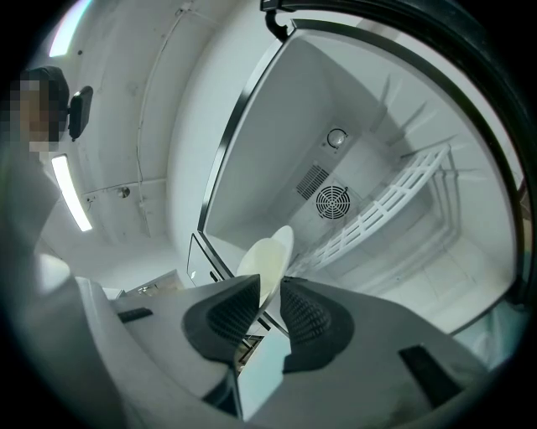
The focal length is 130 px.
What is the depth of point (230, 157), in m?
0.167
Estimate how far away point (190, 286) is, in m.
2.335
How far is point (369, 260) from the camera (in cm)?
27.2
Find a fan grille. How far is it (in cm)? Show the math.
Location: (332, 203)
Opposite edges: (315, 202), (349, 202)
Apparent span = 349 - 315 = 34 px
Real span ≈ 8.2 cm
Depth = focal length × real span / apparent span = 130 × 8.2 / 34 = 31.4 cm
